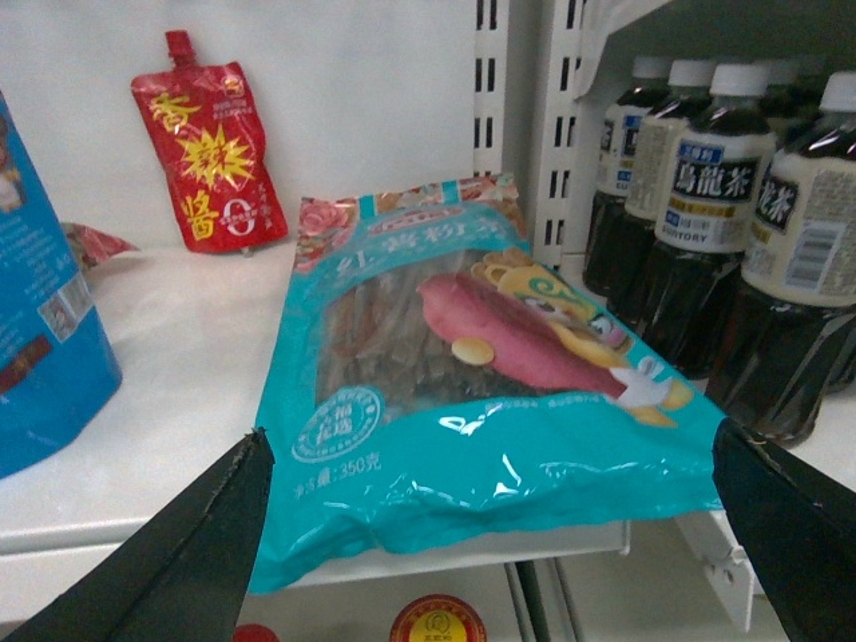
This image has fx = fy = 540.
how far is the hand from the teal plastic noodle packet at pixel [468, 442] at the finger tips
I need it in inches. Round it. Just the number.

5

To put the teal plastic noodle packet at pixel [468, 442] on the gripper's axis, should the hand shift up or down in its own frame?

down

